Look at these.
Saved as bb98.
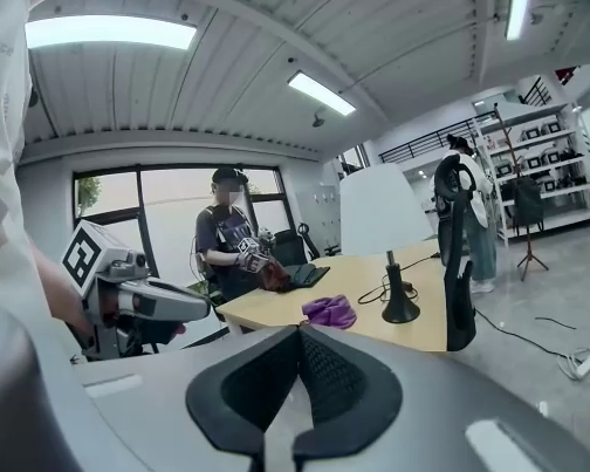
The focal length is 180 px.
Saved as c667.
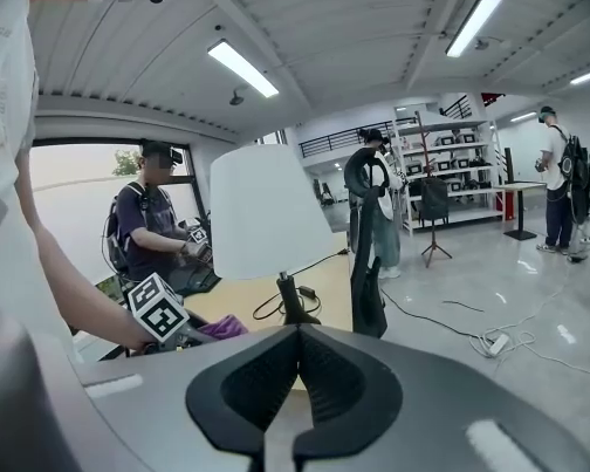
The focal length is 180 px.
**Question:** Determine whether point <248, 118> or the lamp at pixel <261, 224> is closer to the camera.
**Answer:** The lamp at pixel <261, 224>

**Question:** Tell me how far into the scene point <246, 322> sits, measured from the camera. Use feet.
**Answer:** 1.4 feet

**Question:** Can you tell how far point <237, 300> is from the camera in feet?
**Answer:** 1.9 feet

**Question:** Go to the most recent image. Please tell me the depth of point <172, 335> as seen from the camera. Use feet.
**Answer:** 0.8 feet

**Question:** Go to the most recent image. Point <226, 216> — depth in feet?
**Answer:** 0.7 feet

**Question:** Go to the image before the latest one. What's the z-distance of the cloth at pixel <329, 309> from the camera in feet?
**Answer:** 1.5 feet

